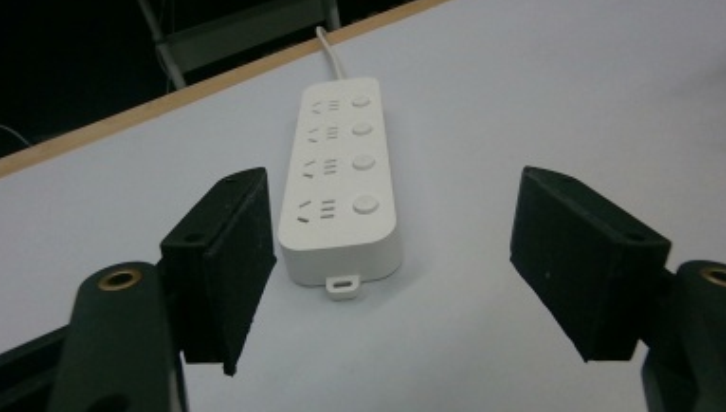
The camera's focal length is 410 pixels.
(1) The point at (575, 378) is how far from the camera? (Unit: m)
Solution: 0.181 meters
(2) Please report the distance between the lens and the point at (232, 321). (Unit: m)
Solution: 0.082 meters
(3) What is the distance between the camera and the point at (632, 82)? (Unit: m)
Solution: 0.365 meters
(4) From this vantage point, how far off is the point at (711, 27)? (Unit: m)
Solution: 0.423 meters
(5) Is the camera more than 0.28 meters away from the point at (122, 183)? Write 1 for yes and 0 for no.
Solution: 1
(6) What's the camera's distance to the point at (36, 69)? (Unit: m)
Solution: 1.609 meters
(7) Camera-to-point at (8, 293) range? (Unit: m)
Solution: 0.273 meters
